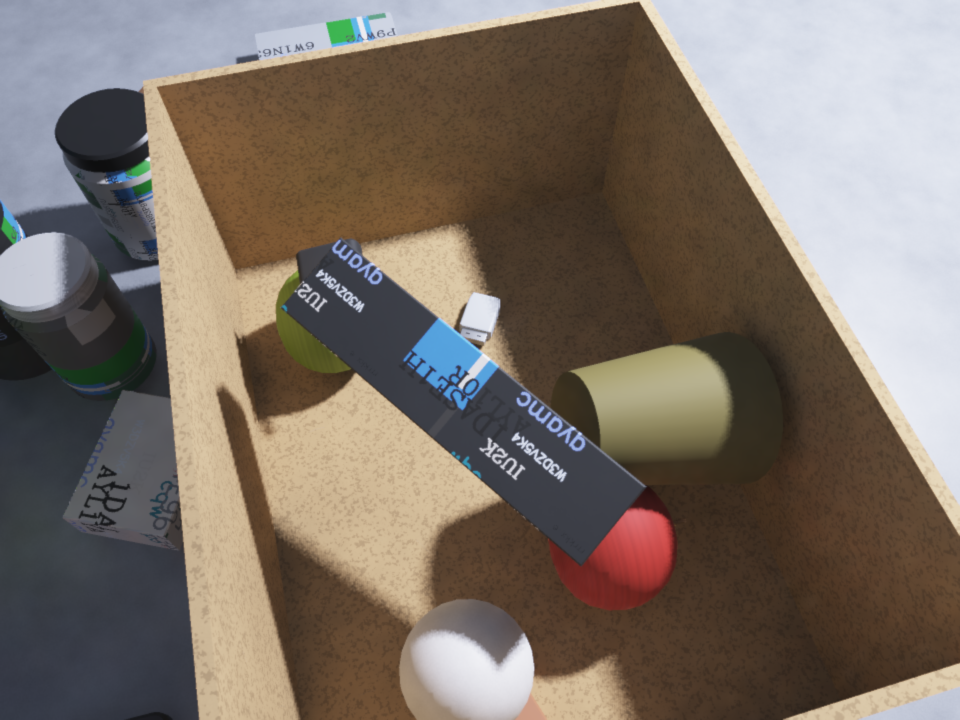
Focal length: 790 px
The nearer to the camera, of the box seen at (464, 402) and the jar seen at (113, 165), is the box.
Along the camera's viewing axis, the ball seen at (466, 664) is 366 mm out.
The distance separating the box seen at (464, 402) and the ball seen at (466, 664) is roughly 121 mm.
The image puts pixel (605, 354) at a depth of 548 mm.
Pixel (105, 672) is at a depth of 445 mm.
The distance between the lens and pixel (513, 239) is 599 mm.
The depth of pixel (507, 150) is 557 mm.
Measured point to point, pixel (513, 239) and the jar seen at (113, 165) are 277 mm apart.
